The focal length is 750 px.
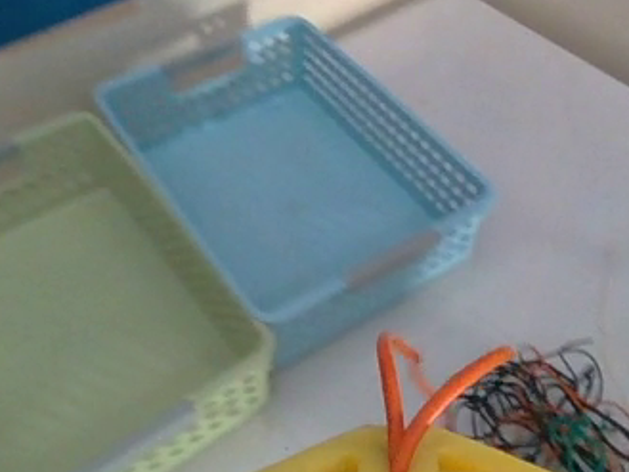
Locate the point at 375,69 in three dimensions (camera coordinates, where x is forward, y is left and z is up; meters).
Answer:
(0.790, -0.066, 0.177)

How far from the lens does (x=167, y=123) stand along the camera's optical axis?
0.71 metres

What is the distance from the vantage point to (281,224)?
65.0cm

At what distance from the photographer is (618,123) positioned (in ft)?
2.37

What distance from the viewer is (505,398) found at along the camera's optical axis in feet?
1.76

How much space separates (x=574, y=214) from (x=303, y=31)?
30.5 cm

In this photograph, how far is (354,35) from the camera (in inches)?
32.81

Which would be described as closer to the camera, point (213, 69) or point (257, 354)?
point (257, 354)

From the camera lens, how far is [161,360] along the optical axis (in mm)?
571

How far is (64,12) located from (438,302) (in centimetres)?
39.1

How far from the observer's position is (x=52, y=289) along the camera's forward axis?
61.6 centimetres

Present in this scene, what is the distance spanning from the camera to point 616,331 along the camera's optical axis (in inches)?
22.55

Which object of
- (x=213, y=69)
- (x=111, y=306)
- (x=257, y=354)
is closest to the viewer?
(x=257, y=354)

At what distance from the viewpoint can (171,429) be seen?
0.46 metres

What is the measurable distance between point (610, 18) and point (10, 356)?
0.66 m

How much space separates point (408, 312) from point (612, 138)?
0.29m

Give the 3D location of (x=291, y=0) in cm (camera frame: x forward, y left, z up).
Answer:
(78.8, 2.4, 24.9)

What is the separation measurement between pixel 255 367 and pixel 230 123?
319 millimetres

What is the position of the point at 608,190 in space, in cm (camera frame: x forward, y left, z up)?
(66.7, -27.1, 4.2)

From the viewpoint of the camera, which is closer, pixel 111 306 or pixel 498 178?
pixel 111 306

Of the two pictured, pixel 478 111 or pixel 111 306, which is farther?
pixel 478 111

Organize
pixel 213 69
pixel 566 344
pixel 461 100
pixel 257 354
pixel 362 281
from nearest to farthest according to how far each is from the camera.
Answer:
pixel 257 354, pixel 362 281, pixel 566 344, pixel 213 69, pixel 461 100

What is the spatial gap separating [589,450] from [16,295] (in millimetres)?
444
